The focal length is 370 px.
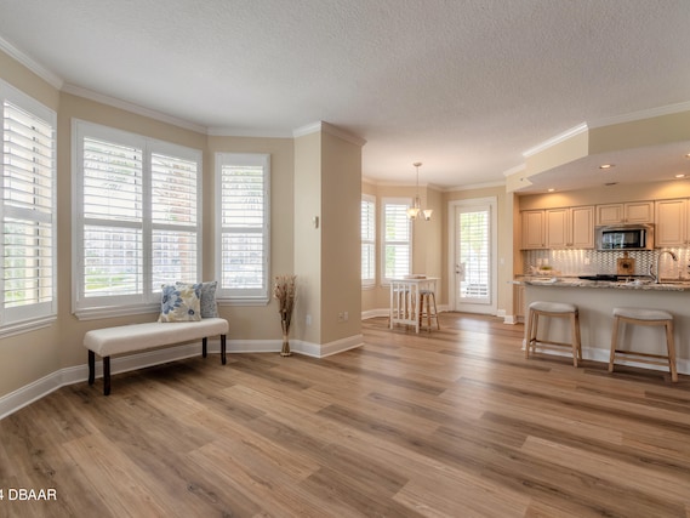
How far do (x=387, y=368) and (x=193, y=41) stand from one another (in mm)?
3474

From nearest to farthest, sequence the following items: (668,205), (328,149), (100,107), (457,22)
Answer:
(457,22), (100,107), (328,149), (668,205)

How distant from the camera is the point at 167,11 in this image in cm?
241

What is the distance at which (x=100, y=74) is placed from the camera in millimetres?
3271

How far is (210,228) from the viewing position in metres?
4.60

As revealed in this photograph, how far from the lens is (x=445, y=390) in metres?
3.34

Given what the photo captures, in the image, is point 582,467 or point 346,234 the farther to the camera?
point 346,234

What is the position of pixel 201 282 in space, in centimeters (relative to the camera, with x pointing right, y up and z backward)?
(-176, -28, -452)

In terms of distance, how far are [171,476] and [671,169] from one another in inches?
259

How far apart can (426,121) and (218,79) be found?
2.32 m

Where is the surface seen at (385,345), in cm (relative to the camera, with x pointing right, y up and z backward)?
(56, -119, -507)

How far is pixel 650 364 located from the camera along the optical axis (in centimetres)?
395

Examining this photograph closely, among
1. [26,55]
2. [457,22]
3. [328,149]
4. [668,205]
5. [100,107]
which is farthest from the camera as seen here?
[668,205]

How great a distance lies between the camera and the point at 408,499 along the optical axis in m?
1.84

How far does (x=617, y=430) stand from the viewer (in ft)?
8.40

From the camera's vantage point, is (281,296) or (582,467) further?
(281,296)

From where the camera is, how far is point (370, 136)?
192 inches

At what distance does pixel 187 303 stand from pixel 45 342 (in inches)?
48.7

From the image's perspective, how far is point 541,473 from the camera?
2.05 metres

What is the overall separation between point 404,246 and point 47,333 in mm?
5951

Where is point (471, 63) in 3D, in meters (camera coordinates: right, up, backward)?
(1.04, 1.61, -3.02)

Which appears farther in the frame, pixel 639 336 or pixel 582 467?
pixel 639 336

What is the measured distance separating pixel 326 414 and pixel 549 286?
3.46 meters
